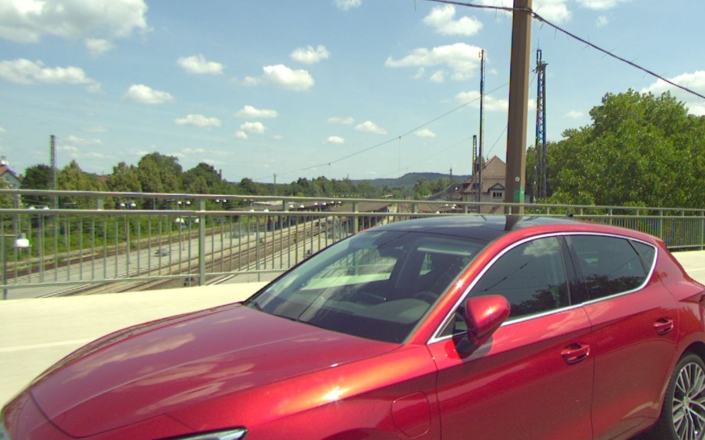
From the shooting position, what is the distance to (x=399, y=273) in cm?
418

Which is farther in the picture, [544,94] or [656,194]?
[544,94]

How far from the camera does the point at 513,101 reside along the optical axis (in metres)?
13.0

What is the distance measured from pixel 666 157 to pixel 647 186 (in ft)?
6.64

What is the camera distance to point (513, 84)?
513 inches

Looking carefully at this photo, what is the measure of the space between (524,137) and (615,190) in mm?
13625

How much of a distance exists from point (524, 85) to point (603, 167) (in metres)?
14.6

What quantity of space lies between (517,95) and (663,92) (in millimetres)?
68149

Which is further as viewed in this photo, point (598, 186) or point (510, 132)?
point (598, 186)

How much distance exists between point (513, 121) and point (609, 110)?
61.9 meters

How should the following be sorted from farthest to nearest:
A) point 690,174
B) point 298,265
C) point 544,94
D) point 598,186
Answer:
point 544,94 > point 598,186 > point 690,174 > point 298,265

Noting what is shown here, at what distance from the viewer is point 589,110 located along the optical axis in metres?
72.3

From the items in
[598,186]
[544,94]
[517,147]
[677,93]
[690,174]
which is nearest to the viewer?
[517,147]

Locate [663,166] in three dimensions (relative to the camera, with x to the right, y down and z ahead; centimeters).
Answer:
(1372, -224, 2530)

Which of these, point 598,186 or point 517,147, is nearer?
point 517,147

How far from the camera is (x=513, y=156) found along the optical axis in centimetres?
1304

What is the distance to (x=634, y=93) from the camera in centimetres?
6754

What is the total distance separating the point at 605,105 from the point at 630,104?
289 centimetres

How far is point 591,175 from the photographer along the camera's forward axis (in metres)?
25.8

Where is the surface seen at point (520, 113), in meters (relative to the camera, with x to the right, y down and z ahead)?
(3.72, -2.25, 12.97)

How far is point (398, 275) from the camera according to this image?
421cm

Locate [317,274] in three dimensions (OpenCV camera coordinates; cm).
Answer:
(-19, 31, 361)

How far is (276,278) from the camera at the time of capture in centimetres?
368
